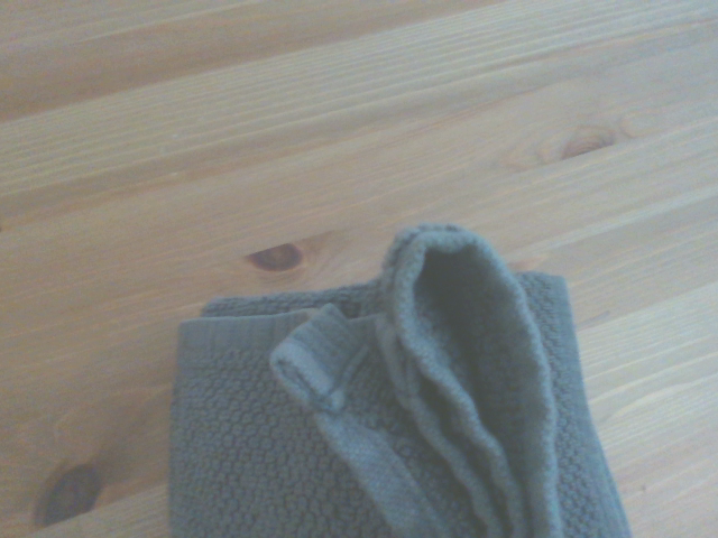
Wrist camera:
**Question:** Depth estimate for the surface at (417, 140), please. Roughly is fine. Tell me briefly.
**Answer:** Relative to the camera, the surface at (417, 140) sits at a depth of 0.37 meters.

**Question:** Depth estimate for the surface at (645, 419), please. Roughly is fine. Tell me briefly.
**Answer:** Relative to the camera, the surface at (645, 419) sits at a depth of 0.35 meters.

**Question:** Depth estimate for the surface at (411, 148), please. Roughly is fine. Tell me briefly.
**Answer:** Relative to the camera, the surface at (411, 148) sits at a depth of 0.37 meters.

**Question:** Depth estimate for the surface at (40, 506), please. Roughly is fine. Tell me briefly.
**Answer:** Relative to the camera, the surface at (40, 506) sits at a depth of 0.30 meters.

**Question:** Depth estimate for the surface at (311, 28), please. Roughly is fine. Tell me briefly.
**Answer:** Relative to the camera, the surface at (311, 28) sits at a depth of 0.38 meters.

